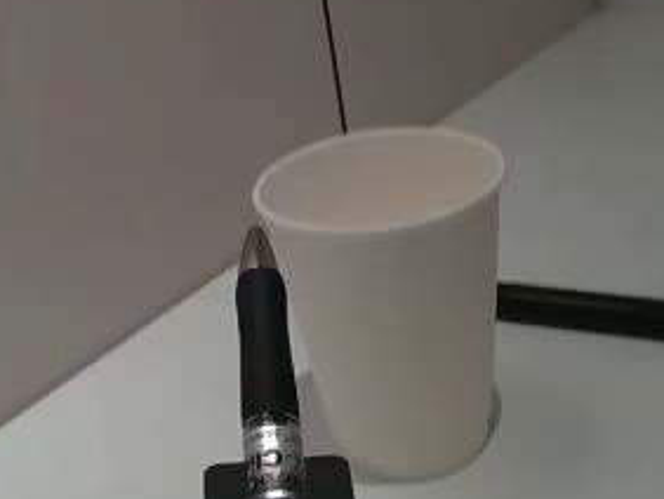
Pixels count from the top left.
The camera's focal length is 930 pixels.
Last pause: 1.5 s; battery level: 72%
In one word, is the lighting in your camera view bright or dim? Dim
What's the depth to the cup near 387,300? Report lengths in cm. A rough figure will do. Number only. 30
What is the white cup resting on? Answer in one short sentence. The white cup is on a pale, flat surface.
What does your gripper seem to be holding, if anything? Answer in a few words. A black and silver pen
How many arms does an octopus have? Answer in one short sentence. An octopus has eight arms.
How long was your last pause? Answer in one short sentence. The last pause was 1.5 s long.
